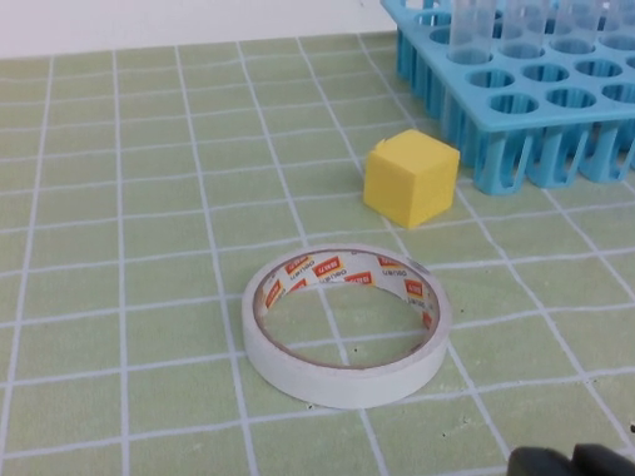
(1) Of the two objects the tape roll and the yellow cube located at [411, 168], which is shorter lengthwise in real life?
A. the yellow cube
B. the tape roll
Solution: A
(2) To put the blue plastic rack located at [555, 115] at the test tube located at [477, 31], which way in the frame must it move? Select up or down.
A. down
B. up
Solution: B
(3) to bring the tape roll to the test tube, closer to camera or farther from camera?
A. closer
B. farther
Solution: B
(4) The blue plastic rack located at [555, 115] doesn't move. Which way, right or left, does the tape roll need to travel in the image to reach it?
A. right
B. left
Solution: A
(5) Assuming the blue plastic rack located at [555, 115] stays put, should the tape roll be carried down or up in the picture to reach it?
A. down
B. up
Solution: B
